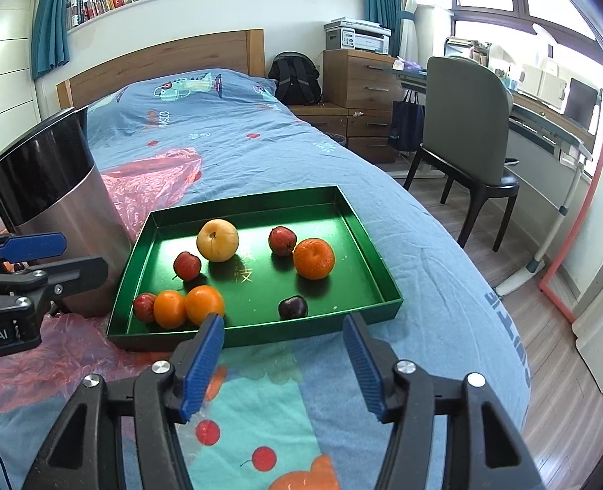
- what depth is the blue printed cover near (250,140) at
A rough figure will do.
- 672 millimetres
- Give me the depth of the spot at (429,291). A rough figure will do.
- 257 millimetres
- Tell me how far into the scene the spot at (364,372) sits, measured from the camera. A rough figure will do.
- 85 millimetres
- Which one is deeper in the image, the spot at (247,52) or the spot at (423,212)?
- the spot at (247,52)
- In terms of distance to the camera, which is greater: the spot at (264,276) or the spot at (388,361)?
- the spot at (264,276)
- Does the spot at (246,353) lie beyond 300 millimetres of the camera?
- no
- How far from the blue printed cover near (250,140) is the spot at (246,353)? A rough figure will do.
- 615 millimetres
